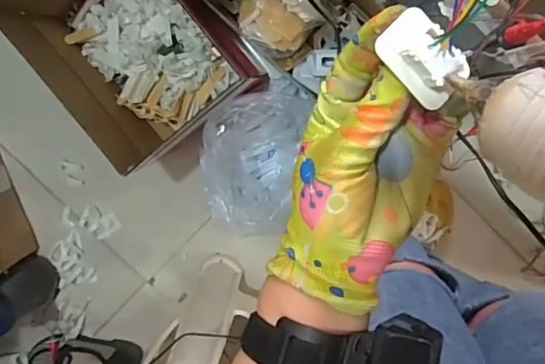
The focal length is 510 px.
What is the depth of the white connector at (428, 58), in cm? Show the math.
Edge pixels: (390, 24), (452, 93)
Actual span ≈ 4.1 cm
Span in the image = √((452 - 390)² + (93 - 24)²) = 93 px
Distance from the camera = focal length · actual span / span in the image = 510 · 4.1 / 93 = 22.5 cm
